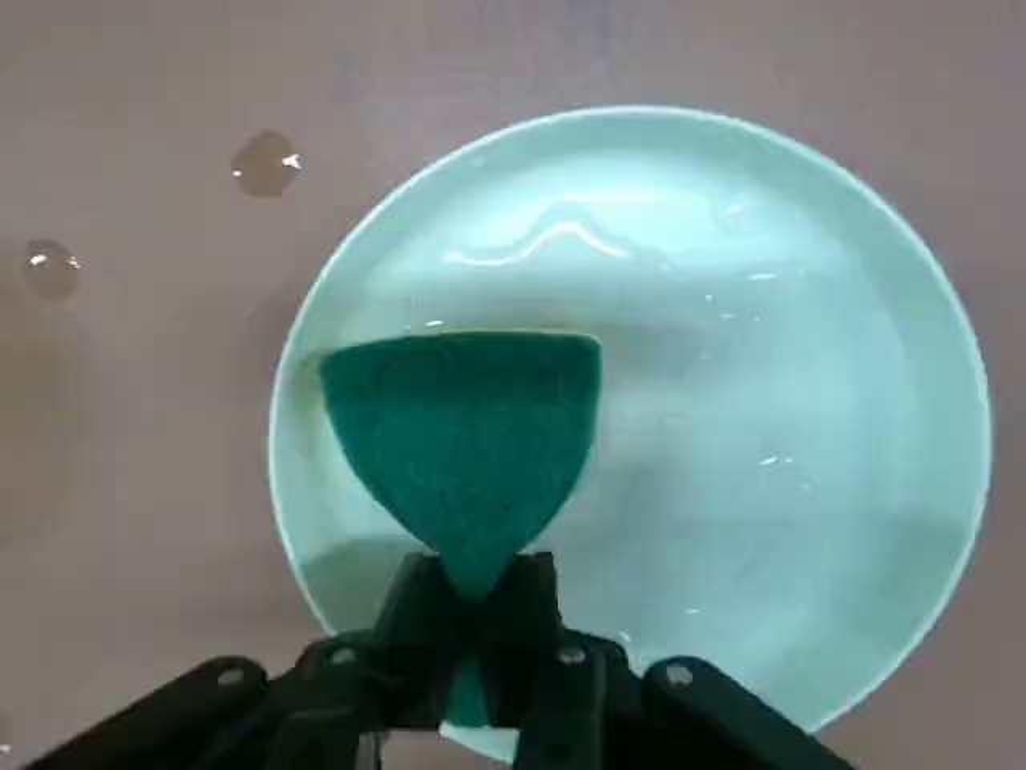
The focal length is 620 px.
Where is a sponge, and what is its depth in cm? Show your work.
Position in the image: (460, 443)
Edge pixels: (460, 332), (460, 594)
Apparent span = 594 − 332 = 262 px
Physical span ≈ 5.6 cm
Depth = focal length × physical span / apparent span = 620 × 5.6 / 262 = 13.3 cm
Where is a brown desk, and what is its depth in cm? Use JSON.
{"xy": [130, 400], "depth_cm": 18.6}
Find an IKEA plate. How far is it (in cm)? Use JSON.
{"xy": [770, 400], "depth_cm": 16.8}
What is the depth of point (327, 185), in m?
0.167
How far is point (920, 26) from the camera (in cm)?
14.9
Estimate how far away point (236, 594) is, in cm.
19.8
